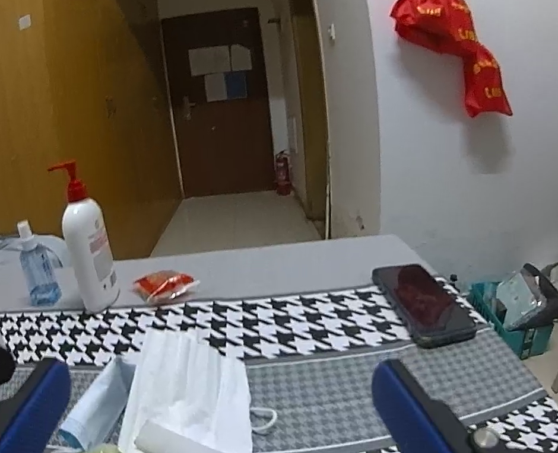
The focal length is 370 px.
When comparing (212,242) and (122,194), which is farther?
(212,242)

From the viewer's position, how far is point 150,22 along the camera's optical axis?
2.94 metres

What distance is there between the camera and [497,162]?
1386mm

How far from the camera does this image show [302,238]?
105.82 inches

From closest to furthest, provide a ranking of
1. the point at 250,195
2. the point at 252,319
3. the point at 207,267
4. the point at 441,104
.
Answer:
the point at 252,319 < the point at 207,267 < the point at 441,104 < the point at 250,195

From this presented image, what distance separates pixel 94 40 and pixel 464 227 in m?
2.12

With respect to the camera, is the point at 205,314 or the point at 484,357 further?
the point at 205,314

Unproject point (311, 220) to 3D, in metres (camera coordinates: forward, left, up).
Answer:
(3.062, -0.273, 0.054)

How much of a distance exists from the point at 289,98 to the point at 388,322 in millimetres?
3256

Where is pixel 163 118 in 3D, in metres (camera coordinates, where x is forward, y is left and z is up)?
(3.334, 1.097, 1.081)

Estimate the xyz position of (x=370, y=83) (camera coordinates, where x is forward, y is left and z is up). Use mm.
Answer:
(1322, -370, 557)

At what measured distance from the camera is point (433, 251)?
149.3 cm

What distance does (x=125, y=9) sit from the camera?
2230mm

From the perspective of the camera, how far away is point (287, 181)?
3841 mm

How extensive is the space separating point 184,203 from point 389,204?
2834mm

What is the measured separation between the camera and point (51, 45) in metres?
1.20

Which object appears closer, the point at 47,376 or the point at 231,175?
the point at 47,376

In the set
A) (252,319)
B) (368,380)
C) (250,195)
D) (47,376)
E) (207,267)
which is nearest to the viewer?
(47,376)

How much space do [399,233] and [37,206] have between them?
158.2 centimetres

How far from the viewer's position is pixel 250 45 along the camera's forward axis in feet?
11.67

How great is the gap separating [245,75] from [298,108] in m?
1.09

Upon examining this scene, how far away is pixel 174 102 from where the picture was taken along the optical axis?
367.1 cm

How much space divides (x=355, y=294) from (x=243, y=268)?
175mm
